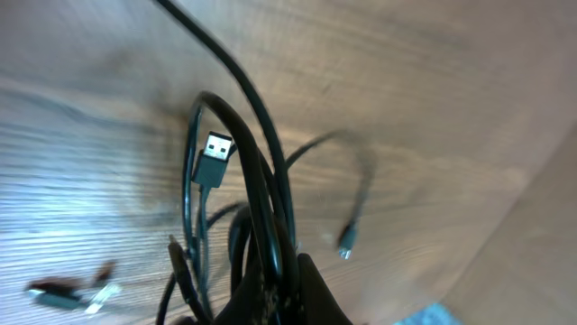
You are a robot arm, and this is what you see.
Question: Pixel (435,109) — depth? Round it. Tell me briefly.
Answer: It's 31 cm away.

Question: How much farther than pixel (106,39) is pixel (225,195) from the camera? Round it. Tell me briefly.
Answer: Roughly 8 cm.

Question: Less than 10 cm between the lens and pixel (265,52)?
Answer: no

